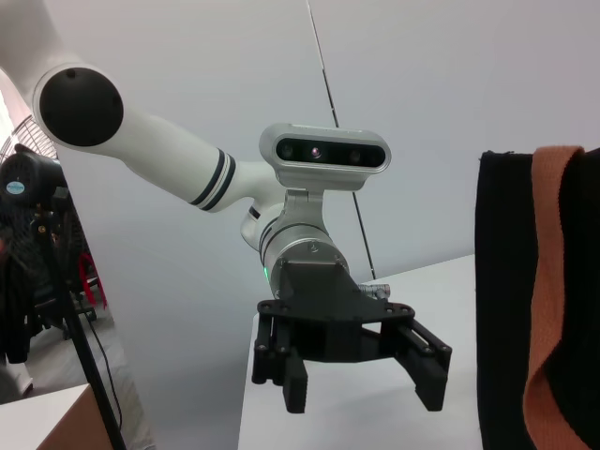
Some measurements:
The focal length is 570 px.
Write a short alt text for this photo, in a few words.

White robot arm with open black gripper

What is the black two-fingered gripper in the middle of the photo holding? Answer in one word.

Nothing

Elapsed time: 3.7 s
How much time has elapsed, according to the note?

The elapsed time is 3.7 seconds.

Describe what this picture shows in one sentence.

A white robot arm with a camera mounted above its open black gripper reaches over a white surface, with a black fabric item with a brown strap on the right and a fan on a stand at the left.

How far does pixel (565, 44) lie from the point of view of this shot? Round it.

~83cm

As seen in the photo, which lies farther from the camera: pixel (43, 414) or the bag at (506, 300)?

Pixel (43, 414)

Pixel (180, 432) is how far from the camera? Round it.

~92cm

